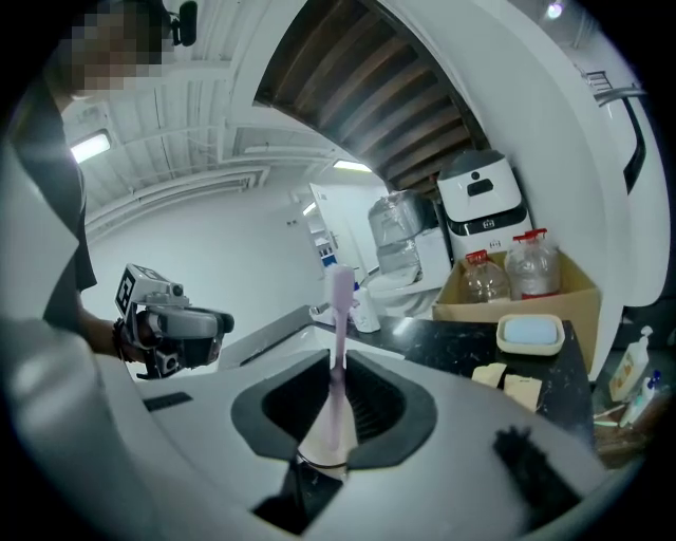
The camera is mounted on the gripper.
The depth at the spot at pixel column 273, row 243 is 234 cm.
The depth at the spot at pixel column 337, row 191 is 309 cm.
The depth at the spot at pixel column 365, row 272 is 334 cm.
The depth at the spot at pixel column 310, row 260 is 268 cm.
